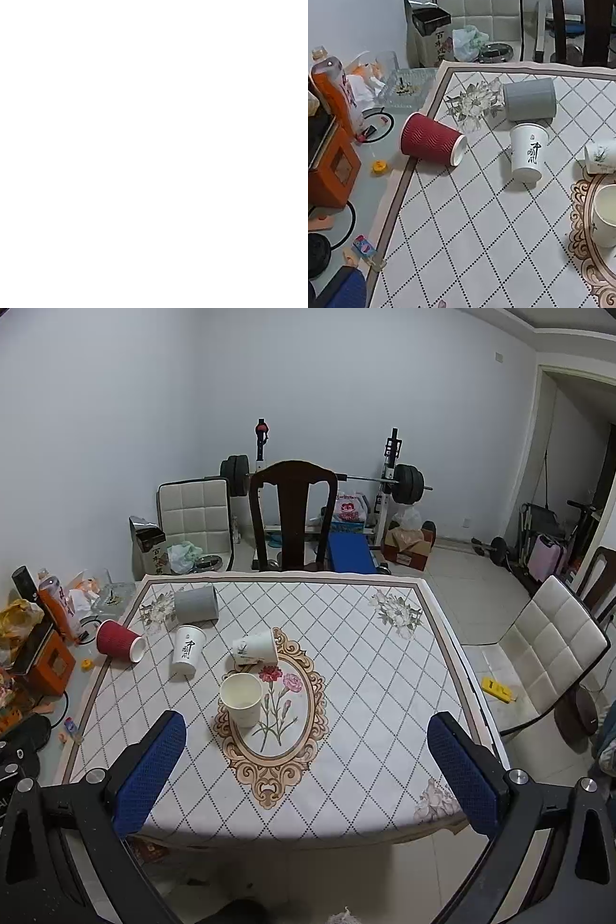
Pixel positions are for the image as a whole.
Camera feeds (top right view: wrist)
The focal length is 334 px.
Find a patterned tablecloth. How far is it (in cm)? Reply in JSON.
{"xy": [497, 292], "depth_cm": 47.5}
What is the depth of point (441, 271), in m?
0.50
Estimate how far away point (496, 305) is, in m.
0.46
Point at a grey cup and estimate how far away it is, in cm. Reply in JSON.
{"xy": [530, 100], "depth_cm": 64.6}
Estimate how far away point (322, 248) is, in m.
0.52
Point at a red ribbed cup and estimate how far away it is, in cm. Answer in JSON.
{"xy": [432, 140], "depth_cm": 59.4}
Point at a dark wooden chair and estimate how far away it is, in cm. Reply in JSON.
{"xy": [597, 5], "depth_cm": 120.5}
